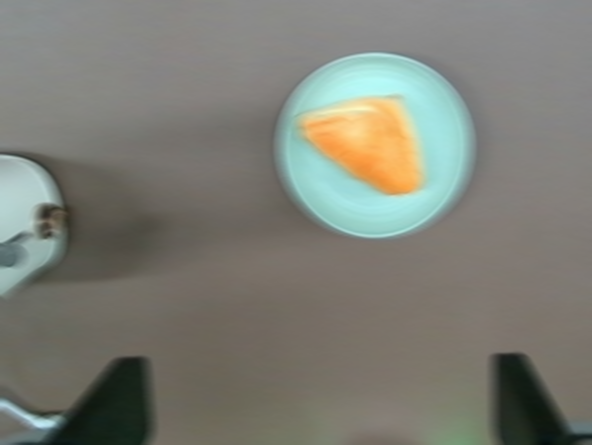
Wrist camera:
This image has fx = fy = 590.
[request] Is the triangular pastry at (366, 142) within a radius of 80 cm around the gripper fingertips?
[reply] Yep.
